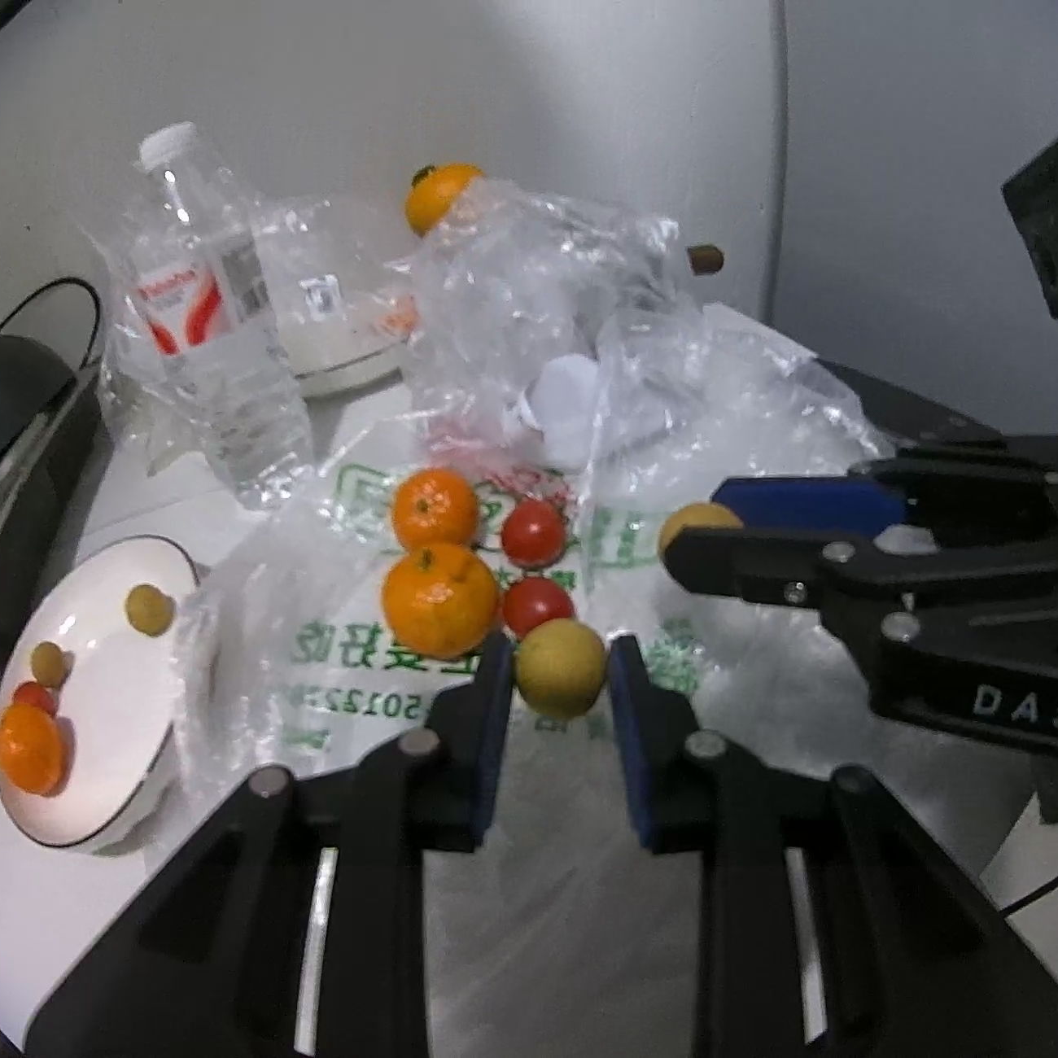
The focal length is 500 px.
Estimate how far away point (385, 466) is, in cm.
23.9
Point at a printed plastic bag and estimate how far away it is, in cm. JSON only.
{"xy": [366, 652], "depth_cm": 19.3}
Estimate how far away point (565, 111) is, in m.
0.464
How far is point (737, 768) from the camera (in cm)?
6.8
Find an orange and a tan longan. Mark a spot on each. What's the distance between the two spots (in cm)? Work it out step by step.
Orange: pixel (439, 196), depth ≈ 40.1 cm
Tan longan: pixel (561, 668), depth ≈ 11.3 cm
Offset in the image plane ≈ 37.4 cm
Depth offset = 40.1 − 11.3 = 28.8 cm
Total distance = √(offset in the image plane² + depth offset²) = √(37.4² + 28.8²) = 47.2 cm
